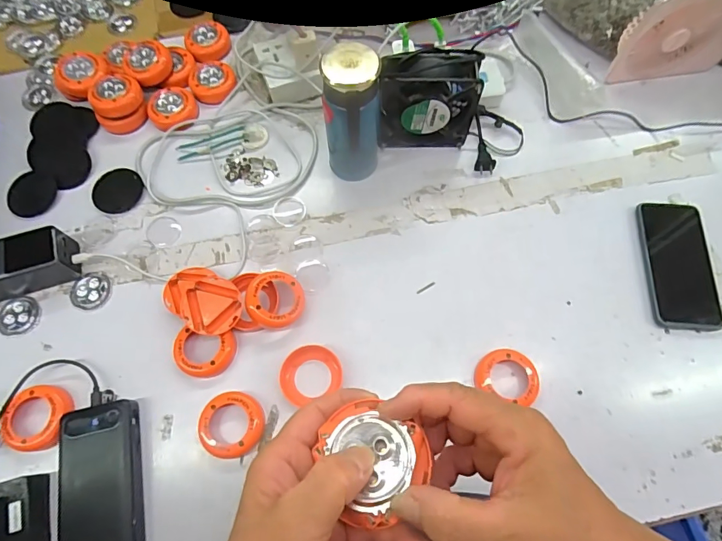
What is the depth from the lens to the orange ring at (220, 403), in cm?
45.1
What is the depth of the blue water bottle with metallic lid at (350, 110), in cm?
50.3
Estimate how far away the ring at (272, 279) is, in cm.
48.8
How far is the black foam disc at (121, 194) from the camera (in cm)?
56.8
